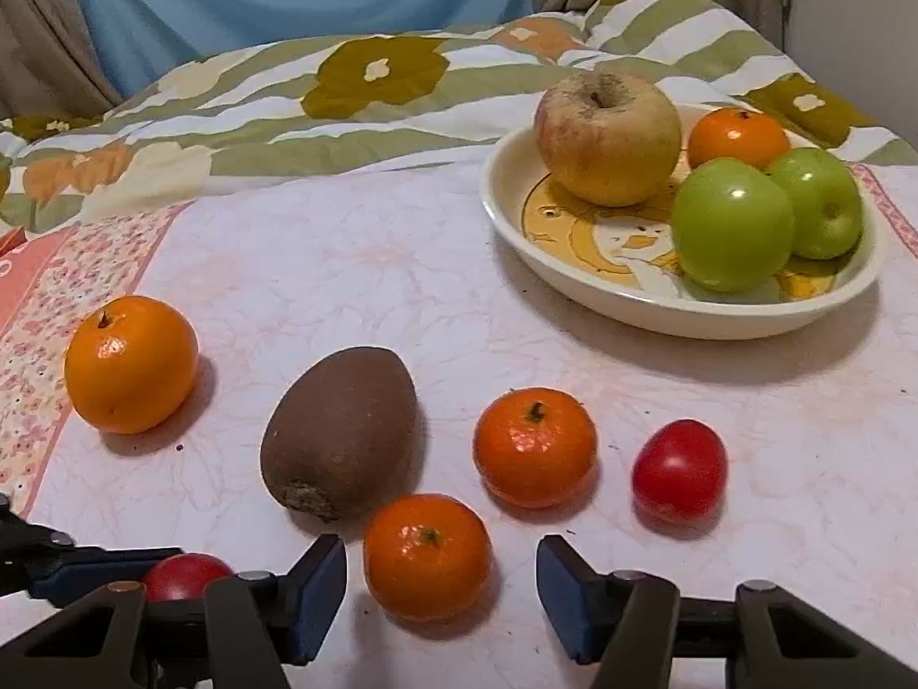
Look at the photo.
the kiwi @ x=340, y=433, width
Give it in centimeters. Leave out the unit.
6.1

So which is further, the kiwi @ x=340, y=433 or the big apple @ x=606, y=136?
big apple

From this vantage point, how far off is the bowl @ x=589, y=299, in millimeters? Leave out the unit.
218

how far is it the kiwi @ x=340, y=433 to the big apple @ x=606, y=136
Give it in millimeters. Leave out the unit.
177

